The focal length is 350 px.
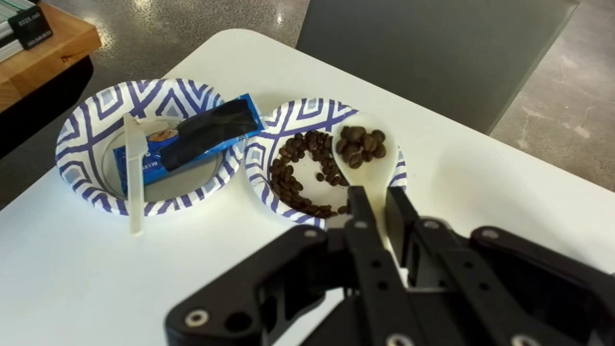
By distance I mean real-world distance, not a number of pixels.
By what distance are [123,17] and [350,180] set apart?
1.739 metres

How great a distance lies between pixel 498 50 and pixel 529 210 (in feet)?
1.035

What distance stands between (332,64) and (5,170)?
101.6 cm

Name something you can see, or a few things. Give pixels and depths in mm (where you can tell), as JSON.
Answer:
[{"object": "pale spoon", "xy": [367, 180]}, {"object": "white utensil", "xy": [136, 185], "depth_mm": 272}, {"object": "blue packet", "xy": [211, 131], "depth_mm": 303}, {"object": "patterned bowl", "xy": [260, 167], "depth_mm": 310}]

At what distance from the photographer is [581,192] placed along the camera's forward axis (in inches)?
15.67

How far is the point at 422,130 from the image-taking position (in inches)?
16.06

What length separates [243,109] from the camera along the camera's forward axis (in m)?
0.318

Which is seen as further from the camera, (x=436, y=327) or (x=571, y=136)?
(x=571, y=136)

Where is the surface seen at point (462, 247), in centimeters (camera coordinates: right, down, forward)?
(4.7, 2.2, 10.8)

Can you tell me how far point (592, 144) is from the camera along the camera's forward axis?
65.43 inches

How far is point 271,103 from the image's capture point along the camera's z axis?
0.393 m

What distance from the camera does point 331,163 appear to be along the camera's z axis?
35.1cm

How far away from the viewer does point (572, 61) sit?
205.7 cm

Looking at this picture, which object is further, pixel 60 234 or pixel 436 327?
pixel 60 234

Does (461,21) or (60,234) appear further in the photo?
(461,21)

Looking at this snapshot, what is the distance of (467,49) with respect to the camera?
0.583 metres

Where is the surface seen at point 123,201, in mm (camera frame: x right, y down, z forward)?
(-139, 20, 263)

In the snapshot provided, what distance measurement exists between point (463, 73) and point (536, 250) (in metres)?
0.566
